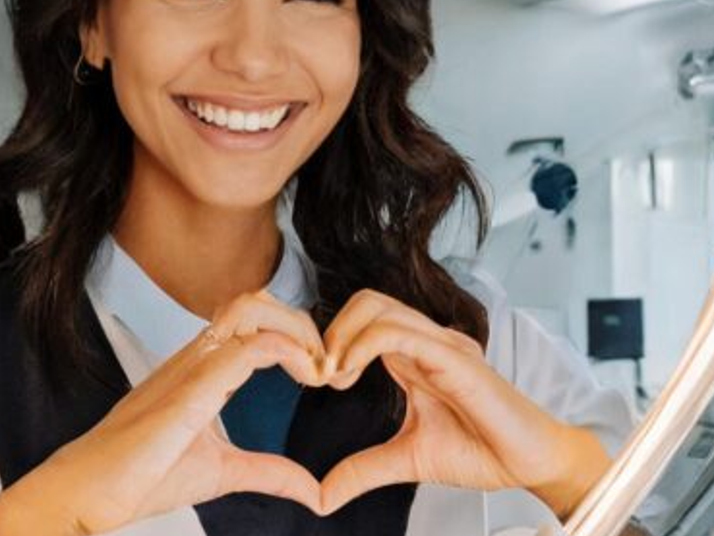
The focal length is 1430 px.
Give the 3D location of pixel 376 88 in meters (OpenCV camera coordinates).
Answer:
(0.01, -0.11, 0.92)

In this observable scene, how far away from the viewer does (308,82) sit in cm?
88

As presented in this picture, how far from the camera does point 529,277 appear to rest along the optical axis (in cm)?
98

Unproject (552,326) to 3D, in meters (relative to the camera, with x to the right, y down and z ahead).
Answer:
(0.13, 0.04, 0.99)

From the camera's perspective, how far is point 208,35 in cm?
84

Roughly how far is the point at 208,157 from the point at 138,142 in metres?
0.04

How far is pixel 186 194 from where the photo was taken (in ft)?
2.85

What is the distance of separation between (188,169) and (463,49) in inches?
8.2

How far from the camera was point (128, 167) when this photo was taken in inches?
33.7

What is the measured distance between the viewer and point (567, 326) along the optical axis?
3.27ft

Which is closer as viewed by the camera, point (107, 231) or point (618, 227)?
point (107, 231)

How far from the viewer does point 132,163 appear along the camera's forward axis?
86cm

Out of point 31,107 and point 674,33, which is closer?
point 31,107

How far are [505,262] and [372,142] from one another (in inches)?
5.0

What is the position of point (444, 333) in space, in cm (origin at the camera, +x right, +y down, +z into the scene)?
(5, 4, 91)

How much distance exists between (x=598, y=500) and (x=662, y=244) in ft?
0.62

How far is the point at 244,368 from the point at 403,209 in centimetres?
16

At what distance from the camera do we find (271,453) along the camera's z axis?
0.87 meters

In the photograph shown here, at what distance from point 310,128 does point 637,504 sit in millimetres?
326

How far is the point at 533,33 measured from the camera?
3.23 ft
